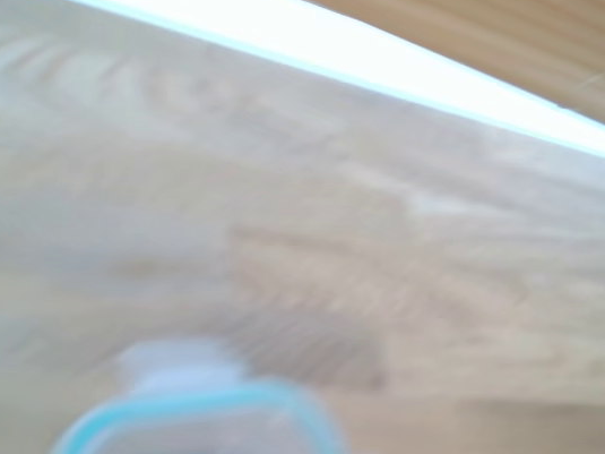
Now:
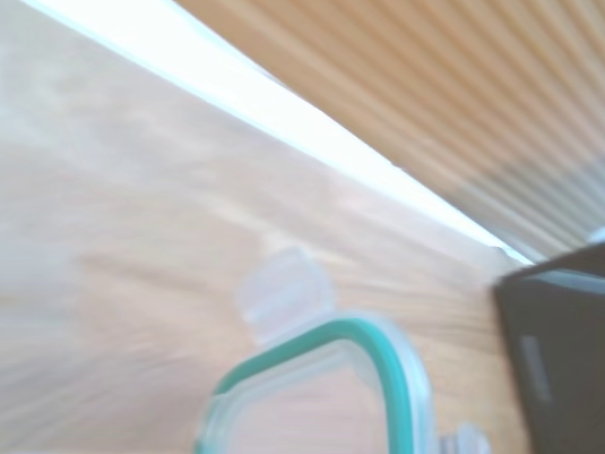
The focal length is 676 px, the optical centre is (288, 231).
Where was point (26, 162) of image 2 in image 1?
[186, 151]
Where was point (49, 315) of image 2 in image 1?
[213, 278]
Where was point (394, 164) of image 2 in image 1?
[559, 108]
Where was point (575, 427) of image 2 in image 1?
out of view
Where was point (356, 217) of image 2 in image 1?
[516, 168]
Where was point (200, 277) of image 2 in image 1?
[347, 239]
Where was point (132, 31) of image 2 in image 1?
[273, 20]
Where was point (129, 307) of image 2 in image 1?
[282, 268]
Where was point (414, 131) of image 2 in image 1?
[576, 71]
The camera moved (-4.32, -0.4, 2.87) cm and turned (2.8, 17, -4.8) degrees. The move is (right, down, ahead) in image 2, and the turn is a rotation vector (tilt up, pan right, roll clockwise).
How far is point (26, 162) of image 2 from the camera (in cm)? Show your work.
Match in image 1: (186, 151)
Lens distortion: small
Corrected for the turn = (186, 151) rotated by (-2.8, -17, 4.8) degrees = (-28, 161)
Disparity in x = -28 - 26 = -54 px
Pixels from centre = -28 - 288 = -316 px
Depth = (focal length * move right - pixels from centre * move ahead) / disparity = (676 * (-4.32) - (-316) * 2.87) / (-54) = (-2920.32 - (-906.92)) / (-54) = -2013.4 / (-54) = 37.3 cm
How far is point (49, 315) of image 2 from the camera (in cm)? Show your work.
Match in image 1: (213, 278)
Lens distortion: small
Corrected for the turn = (213, 278) rotated by (-2.8, -17, 4.8) degrees = (-10, 301)
Disparity in x = -10 - 49 = -59 px
Pixels from centre = -10 - 288 = -298 px
Depth = (focal length * move right - pixels from centre * move ahead) / disparity = (676 * (-4.32) - (-298) * 2.87) / (-59) = (-2920.32 - (-855.26)) / (-59) = -2065.06 / (-59) = 35.0 cm
